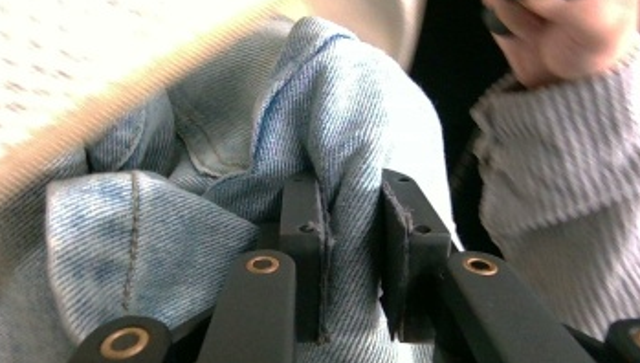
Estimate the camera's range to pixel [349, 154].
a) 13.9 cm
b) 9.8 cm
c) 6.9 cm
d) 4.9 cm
b) 9.8 cm
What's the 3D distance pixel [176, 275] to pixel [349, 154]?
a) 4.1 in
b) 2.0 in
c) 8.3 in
b) 2.0 in
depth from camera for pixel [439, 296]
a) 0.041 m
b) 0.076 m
b) 0.076 m
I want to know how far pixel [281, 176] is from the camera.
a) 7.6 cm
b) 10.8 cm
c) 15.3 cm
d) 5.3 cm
b) 10.8 cm
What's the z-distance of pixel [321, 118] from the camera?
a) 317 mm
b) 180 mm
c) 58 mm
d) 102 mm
d) 102 mm
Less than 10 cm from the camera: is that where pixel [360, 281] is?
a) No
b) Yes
b) Yes
